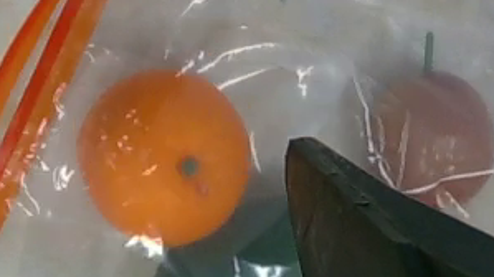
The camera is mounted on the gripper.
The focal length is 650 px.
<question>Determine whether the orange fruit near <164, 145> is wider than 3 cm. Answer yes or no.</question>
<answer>yes</answer>
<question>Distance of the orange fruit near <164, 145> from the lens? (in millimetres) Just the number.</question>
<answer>259</answer>
